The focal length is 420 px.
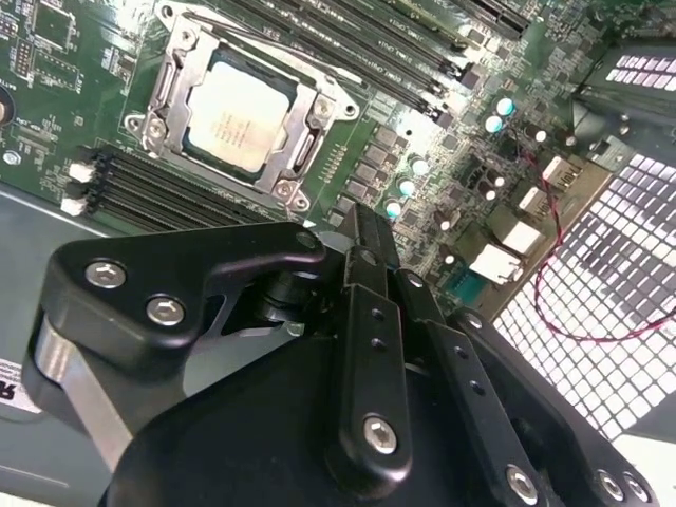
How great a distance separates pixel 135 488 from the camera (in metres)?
0.049

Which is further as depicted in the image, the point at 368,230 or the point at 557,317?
the point at 557,317

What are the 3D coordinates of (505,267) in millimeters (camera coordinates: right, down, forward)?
(90, 9, 221)

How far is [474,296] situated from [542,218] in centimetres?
5.9

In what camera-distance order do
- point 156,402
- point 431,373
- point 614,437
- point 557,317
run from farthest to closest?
point 557,317 → point 614,437 → point 431,373 → point 156,402

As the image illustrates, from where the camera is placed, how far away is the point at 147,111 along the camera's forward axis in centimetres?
21.1

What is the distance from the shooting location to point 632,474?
0.083m

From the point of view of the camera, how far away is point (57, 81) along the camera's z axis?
8.03 inches

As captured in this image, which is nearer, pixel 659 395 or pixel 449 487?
pixel 449 487

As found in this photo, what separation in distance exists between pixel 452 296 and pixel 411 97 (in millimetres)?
123

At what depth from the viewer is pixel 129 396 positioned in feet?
0.212

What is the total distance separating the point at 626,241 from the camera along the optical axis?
17.1 cm

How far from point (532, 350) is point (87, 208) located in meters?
0.236

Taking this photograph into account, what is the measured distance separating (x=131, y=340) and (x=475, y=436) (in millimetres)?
58

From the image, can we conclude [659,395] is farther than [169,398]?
Yes

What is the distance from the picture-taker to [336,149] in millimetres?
221

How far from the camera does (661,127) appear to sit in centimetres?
17.4

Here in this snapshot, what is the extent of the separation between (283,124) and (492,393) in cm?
16.5

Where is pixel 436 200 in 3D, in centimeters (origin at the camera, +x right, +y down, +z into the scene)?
(5.6, -2.9, 23.5)

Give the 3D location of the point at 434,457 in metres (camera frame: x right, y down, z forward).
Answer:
(0.017, 0.035, 0.071)

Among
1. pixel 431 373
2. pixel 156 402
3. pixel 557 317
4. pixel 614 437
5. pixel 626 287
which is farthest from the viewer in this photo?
pixel 557 317

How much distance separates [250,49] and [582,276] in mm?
184

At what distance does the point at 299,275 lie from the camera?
0.106 meters
